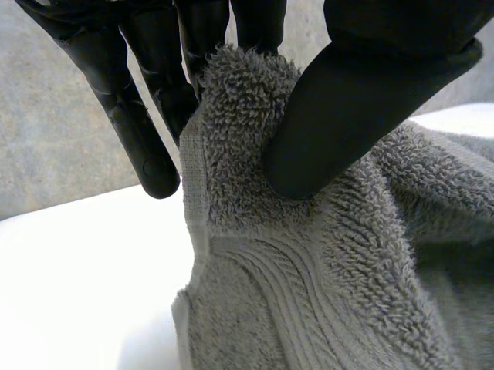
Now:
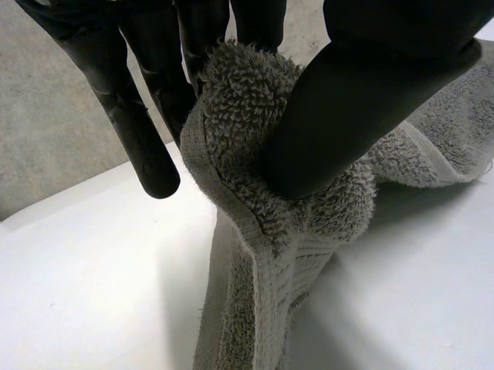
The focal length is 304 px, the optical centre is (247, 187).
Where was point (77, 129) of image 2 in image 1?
[86, 146]
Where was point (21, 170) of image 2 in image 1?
[19, 178]
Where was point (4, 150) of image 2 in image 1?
[6, 155]
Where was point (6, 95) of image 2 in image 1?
[23, 103]
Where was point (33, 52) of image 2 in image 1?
[60, 66]
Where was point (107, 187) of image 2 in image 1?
[105, 215]
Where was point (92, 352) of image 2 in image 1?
out of view
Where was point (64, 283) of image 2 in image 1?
[45, 335]
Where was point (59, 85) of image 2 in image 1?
[78, 101]
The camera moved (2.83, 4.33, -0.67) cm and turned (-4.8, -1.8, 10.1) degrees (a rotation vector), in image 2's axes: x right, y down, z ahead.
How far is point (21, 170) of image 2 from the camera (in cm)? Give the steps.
Match in image 1: (19, 178)
Lens distortion: small
Corrected for the turn = (19, 178) rotated by (4.8, 1.8, -10.1) degrees = (33, 192)
Shift in y = 192 - 170 = 22 px
Pixels from centre = 192 - 187 = 5 px
Depth = (focal length × move down - pixels from centre × move ahead) / shift = (304 × 4.33 - 5 × (-0.67)) / 22 = (1316.32 - (-3.35)) / 22 = 1319.67 / 22 = 60.0 cm
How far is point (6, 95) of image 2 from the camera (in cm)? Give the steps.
Match in image 1: (23, 103)
Lens distortion: small
Corrected for the turn = (23, 103) rotated by (4.8, 1.8, -10.1) degrees = (20, 118)
Shift in y = 118 - 95 = 23 px
Pixels from centre = 118 - 187 = -69 px
Depth = (focal length × move down - pixels from centre × move ahead) / shift = (304 × 4.33 - (-69) × (-0.67)) / 23 = (1316.32 - 46.23) / 23 = 1270.09 / 23 = 55.2 cm
